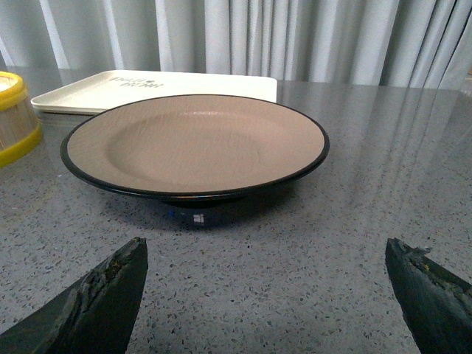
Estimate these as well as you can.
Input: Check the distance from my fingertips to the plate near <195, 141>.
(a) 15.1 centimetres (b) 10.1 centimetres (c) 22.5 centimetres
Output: c
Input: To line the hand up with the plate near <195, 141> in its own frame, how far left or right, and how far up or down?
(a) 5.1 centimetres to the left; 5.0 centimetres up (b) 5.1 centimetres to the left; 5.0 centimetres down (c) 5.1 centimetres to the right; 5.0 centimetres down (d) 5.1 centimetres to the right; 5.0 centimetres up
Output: b
